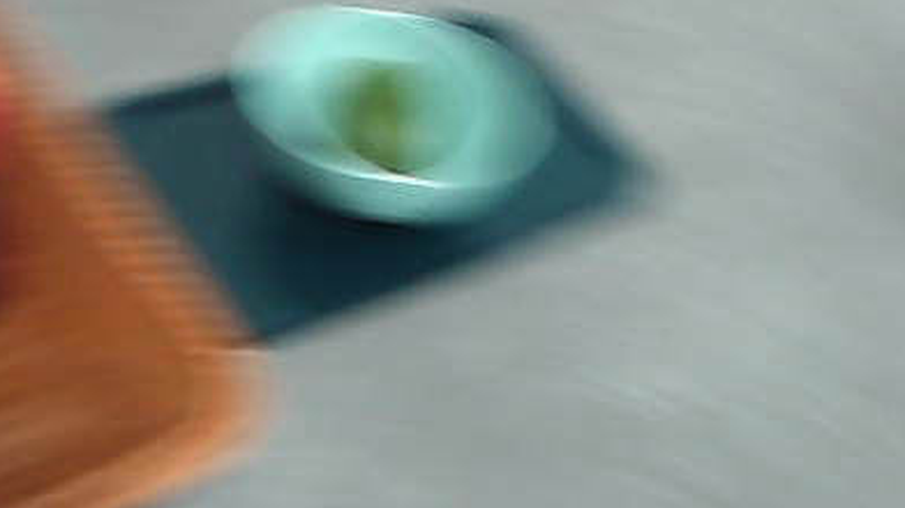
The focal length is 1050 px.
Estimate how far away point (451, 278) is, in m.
0.500
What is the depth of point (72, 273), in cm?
44.4
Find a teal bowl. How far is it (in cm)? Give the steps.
Location: (485, 114)
Edges: (239, 99), (553, 136)
Span in the image = √((553 − 239)² + (136 − 99)²) = 316 px
True span ≈ 17.1 cm
Depth = focal length × true span ÷ span in the image = 1050 × 17.1 ÷ 316 = 56.8 cm
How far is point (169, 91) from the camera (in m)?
0.541
